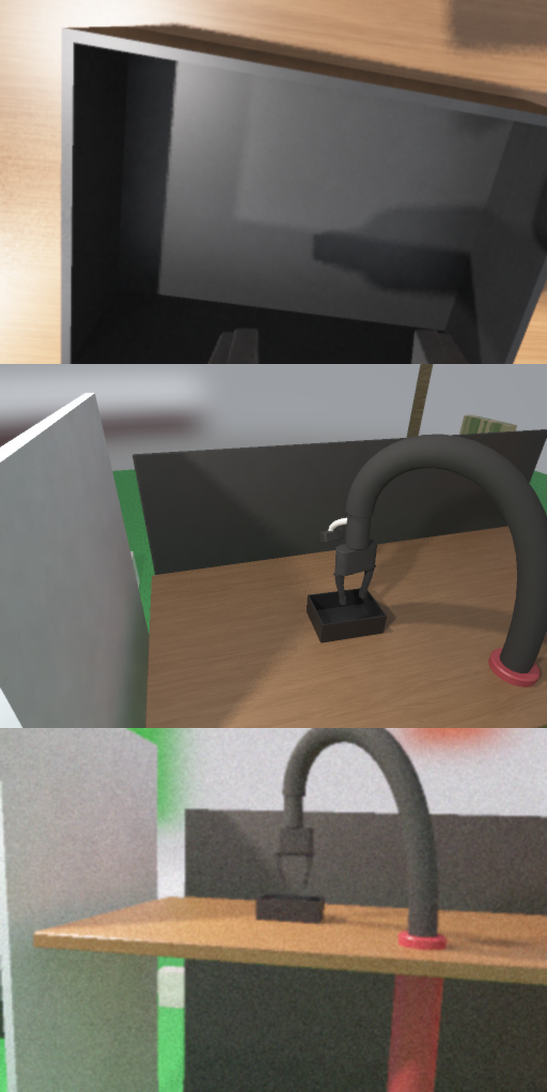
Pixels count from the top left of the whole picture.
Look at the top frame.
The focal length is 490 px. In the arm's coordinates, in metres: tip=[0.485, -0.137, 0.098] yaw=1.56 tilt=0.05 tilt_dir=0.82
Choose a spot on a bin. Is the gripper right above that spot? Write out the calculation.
Bin: pixel (299, 215)
Going straight down, the gripper lands at: (317, 238)
Offset right in the image ≈ -0.008 m
Offset up in the image ≈ 0.010 m
Image right, in the arm's axes = (cos(yaw), sin(yaw)) = (cos(1.56), sin(1.56)) = (0.011, 1.000)
Image up, in the arm's axes = (-sin(yaw), cos(yaw)) = (-1.000, 0.011)
Move = offset right × image right + offset up × image up = -0.008 × (0.011, 1.000) + 0.010 × (-1.000, 0.011) = (-0.010, -0.008) m
Target = tip + move = (0.485, -0.137) + (-0.010, -0.008) = (0.475, -0.145) m
Length of the move = √((-0.010)² + (-0.008)²) = 0.013 m
Lined up (within 0.02 m)? 0.013 < 0.02, so yes
